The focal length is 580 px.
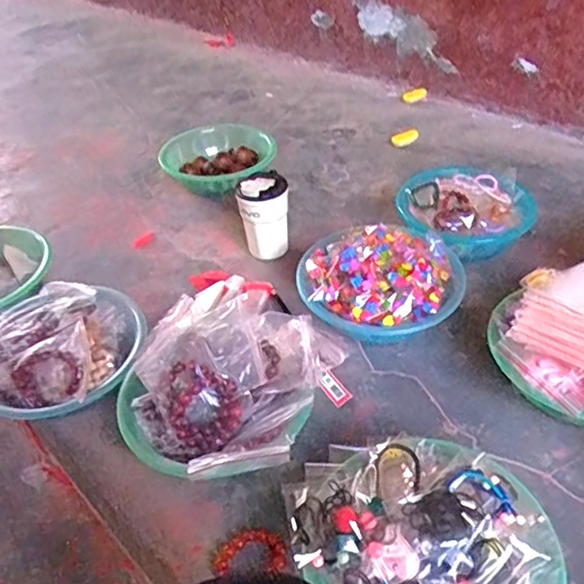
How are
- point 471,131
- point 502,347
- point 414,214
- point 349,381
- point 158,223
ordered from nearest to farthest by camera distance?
point 502,347
point 349,381
point 414,214
point 158,223
point 471,131

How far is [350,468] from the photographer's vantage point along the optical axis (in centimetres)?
62.4

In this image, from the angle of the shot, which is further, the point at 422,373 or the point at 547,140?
the point at 547,140

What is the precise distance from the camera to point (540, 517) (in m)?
0.565

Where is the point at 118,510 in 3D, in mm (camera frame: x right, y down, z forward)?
(-251, 316, 843)

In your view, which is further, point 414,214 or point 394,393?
point 414,214

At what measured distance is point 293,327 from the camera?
2.555 ft

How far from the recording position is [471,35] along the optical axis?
53.79 inches

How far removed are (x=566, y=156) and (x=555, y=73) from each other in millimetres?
187

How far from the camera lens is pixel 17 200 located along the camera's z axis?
1.266 metres

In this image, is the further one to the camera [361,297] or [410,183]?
[410,183]

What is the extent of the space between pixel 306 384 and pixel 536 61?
1.022 metres

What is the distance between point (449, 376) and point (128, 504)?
0.489m

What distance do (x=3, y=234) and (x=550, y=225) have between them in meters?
1.016

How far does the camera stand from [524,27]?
4.193 feet

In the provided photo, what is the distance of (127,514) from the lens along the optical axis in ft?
2.773

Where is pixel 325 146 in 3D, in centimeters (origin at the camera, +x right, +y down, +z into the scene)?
(7.7, -33.1, 133.3)

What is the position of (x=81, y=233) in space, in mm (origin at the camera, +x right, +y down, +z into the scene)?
(-419, -115, 1160)

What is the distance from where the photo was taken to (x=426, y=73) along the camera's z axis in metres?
1.481

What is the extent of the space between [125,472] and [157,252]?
1.408 feet

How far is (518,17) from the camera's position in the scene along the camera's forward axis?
127.3 centimetres

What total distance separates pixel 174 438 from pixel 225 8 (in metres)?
1.493

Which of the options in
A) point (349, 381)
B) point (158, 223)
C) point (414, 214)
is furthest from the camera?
point (158, 223)
